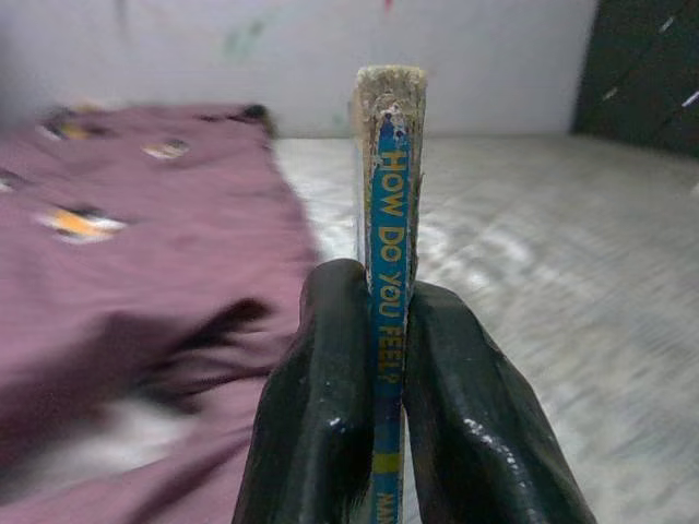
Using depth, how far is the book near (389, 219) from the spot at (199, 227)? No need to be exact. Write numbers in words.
fifty-two centimetres
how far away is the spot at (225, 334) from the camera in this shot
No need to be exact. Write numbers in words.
twenty-five centimetres
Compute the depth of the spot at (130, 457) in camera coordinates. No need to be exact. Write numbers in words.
twenty-two centimetres
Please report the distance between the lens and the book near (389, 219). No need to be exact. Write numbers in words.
eight centimetres
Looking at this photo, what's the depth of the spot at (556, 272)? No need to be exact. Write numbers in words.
fifty-two centimetres
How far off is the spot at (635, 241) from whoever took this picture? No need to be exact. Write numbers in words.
sixty-two centimetres
